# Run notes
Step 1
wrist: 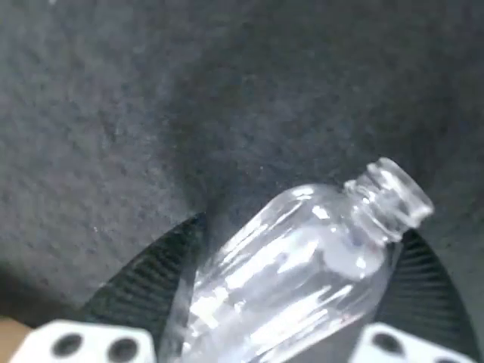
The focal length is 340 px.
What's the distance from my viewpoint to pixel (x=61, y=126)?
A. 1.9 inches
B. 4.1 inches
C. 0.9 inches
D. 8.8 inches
B. 4.1 inches
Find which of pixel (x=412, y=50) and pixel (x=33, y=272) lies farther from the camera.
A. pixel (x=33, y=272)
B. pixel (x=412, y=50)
A. pixel (x=33, y=272)
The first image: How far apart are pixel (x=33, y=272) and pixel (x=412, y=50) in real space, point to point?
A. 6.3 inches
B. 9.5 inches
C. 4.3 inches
A. 6.3 inches
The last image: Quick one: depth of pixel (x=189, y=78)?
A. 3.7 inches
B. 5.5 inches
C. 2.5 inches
A. 3.7 inches
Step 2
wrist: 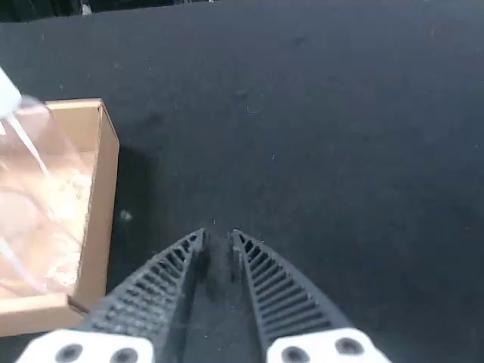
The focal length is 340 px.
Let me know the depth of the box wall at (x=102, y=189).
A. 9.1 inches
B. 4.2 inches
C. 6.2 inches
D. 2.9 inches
A. 9.1 inches
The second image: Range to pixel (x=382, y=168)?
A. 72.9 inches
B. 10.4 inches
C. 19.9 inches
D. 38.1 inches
B. 10.4 inches
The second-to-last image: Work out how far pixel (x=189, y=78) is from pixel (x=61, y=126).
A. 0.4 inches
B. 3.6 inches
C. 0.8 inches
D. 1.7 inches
D. 1.7 inches
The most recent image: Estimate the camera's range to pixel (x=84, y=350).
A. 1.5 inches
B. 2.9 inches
B. 2.9 inches
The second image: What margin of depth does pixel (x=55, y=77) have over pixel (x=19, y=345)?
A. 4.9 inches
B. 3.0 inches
A. 4.9 inches
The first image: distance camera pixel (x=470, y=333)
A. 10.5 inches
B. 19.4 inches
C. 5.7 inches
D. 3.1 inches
D. 3.1 inches
